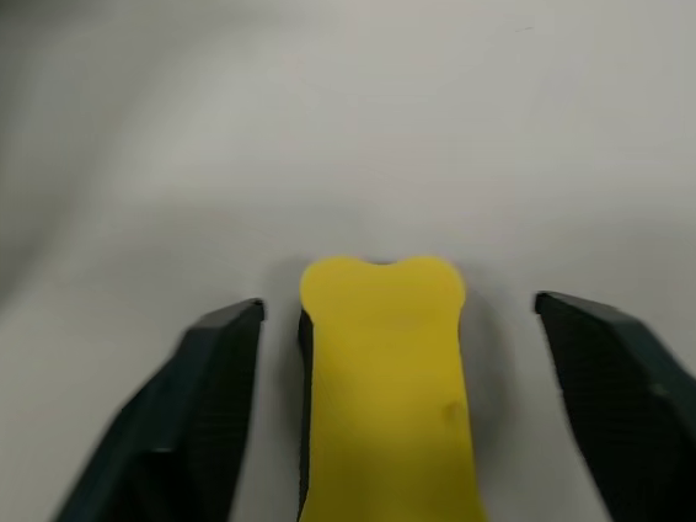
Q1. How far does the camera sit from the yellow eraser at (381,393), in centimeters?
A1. 9.3 cm

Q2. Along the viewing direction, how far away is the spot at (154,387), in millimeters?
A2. 67 mm

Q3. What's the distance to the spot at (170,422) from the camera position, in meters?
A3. 0.063 m

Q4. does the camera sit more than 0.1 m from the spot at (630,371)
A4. No

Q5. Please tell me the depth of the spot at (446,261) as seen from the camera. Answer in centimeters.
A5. 12.8 cm

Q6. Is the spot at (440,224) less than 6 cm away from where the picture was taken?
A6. No

